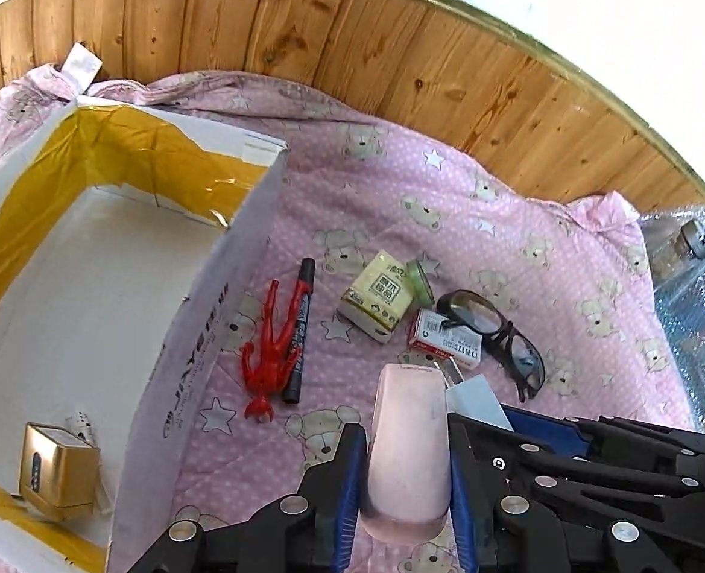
[request] Does point (242,536) appear closer to the camera than point (693,404) in this picture? Answer yes or no.
[reply] yes
[request] How far from point (388,204) is point (565,121)? In centimeters, please.
[reply] Approximately 28.3 centimetres.
[request] how far away is point (388,204) from the camera in this shot
In centimeters, please.
[reply] Roughly 40.8 centimetres from the viewpoint.
[request] Judging from the image, how far is point (242,536) from point (237,511)? In centimeters, please.
[reply] Straight line: 19.4 centimetres.
[request] Am I right that point (565,121) is closer to the camera than point (237,511), or not? Answer yes or no.
[reply] no
[request] Determine the distance from point (424,180) to point (693,404). In centimeters, please.
[reply] About 62.9 centimetres, straight-line.
